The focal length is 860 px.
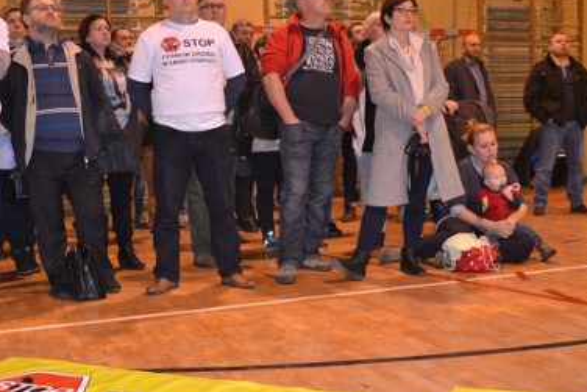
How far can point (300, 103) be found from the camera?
5.17 m

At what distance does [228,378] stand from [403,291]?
6.16ft

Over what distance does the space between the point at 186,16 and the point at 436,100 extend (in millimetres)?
1543

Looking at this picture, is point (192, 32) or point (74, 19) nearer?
point (192, 32)

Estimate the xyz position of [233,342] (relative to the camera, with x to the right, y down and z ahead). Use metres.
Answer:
(-0.26, 0.65, 3.76)

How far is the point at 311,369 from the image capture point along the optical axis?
331 centimetres

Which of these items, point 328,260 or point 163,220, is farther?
point 328,260

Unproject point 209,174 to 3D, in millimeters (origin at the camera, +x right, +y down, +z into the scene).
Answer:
(-488, -127, 5006)

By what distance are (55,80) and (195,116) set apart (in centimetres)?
82

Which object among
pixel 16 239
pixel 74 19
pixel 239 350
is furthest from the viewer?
pixel 74 19

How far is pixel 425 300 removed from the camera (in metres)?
4.58

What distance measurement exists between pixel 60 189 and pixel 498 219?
2.86m

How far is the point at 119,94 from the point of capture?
6056 millimetres

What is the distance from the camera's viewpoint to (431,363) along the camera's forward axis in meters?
3.35

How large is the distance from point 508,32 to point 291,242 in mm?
8215

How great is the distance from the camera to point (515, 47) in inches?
492

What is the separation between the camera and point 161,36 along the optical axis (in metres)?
4.88

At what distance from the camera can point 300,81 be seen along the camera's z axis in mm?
5171

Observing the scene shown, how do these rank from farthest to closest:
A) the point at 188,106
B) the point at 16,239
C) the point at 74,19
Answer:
the point at 74,19
the point at 16,239
the point at 188,106

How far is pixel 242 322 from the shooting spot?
4170 millimetres

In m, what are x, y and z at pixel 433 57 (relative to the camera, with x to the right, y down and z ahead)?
(0.85, -0.84, 5.24)

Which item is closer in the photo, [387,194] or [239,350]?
[239,350]

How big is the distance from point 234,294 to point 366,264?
852mm
